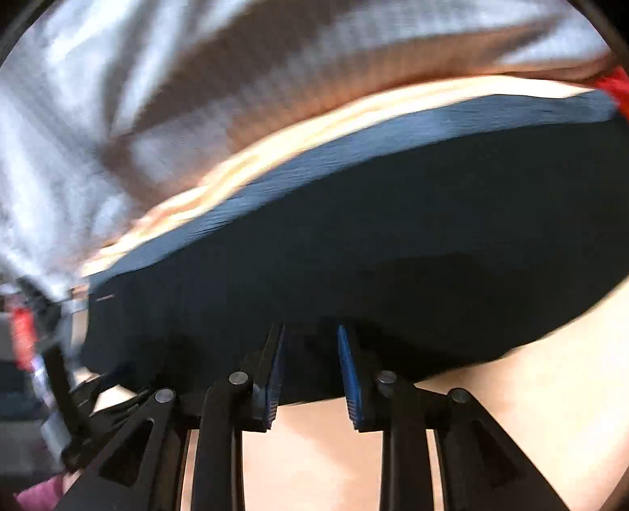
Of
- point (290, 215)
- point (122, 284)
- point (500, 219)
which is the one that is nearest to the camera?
point (500, 219)

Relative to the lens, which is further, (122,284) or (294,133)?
(122,284)

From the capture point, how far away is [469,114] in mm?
147

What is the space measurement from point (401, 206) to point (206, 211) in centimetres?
18.0

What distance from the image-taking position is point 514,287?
12.0 cm

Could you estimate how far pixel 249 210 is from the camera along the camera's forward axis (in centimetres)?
21.0

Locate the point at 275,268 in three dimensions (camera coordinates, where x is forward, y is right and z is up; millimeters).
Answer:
(185, -29, -10)

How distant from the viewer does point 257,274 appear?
0.190m

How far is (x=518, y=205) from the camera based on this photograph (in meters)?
0.129

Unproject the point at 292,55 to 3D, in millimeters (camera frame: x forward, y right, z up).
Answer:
(121, -13, 128)

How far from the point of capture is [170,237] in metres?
0.244

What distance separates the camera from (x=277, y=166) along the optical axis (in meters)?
0.206

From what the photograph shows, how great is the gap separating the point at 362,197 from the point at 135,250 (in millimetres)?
280

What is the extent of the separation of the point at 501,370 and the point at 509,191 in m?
0.121

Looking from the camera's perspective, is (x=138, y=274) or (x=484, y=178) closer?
(x=484, y=178)

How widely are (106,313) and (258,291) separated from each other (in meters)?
0.288

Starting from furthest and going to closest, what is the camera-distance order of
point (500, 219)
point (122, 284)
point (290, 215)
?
point (122, 284) > point (290, 215) > point (500, 219)

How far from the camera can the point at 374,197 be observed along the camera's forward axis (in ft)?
0.555

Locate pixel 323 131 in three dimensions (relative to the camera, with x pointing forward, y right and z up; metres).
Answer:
(0.190, 0.008, 0.102)

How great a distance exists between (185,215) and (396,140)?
21.5 cm

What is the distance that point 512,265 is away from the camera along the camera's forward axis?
124 millimetres

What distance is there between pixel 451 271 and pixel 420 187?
61mm
